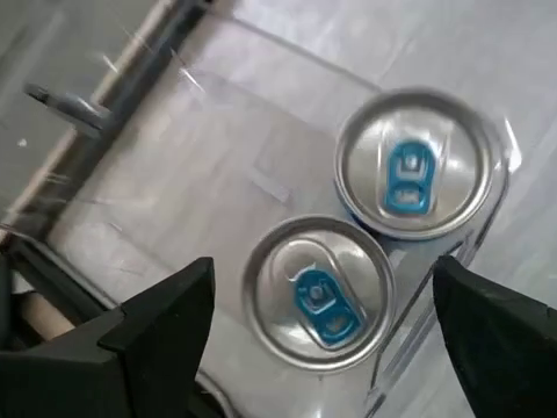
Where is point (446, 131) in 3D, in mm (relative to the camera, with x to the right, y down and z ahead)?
(60, -27, 131)

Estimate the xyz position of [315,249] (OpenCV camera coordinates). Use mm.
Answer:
(13, 14, 133)

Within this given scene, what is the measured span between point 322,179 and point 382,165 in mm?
146

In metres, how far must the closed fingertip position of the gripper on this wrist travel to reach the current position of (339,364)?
0.044

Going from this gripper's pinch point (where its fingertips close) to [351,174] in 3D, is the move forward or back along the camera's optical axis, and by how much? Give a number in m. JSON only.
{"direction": "forward", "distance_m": 0.025}

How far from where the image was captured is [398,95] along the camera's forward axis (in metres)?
0.134

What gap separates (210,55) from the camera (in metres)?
0.315

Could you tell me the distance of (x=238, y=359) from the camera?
0.272 meters

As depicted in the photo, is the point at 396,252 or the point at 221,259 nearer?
the point at 396,252

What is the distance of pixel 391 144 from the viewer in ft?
0.435

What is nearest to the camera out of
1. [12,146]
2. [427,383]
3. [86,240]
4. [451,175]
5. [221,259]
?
[451,175]

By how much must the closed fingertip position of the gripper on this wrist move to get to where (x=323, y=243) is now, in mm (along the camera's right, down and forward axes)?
(2, -8, 24)

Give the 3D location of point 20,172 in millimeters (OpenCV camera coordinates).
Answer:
(-223, -32, 331)

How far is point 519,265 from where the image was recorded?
23.9 cm

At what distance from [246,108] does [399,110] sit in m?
0.184

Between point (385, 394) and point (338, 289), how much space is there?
15.8 centimetres

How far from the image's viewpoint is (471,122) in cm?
13.0

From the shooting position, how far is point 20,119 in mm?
349

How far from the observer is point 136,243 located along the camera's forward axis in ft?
0.995

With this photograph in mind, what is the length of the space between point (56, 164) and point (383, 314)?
0.951 feet

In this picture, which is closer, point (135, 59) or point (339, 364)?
point (339, 364)

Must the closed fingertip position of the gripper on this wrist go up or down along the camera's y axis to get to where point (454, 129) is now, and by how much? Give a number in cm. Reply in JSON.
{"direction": "up", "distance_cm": 4.8}

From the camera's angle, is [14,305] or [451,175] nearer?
[451,175]

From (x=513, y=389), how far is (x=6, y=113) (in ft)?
1.423

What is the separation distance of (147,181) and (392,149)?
229mm

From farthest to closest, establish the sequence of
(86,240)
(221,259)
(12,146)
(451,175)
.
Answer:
(12,146) → (86,240) → (221,259) → (451,175)

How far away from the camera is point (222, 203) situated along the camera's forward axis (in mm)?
292
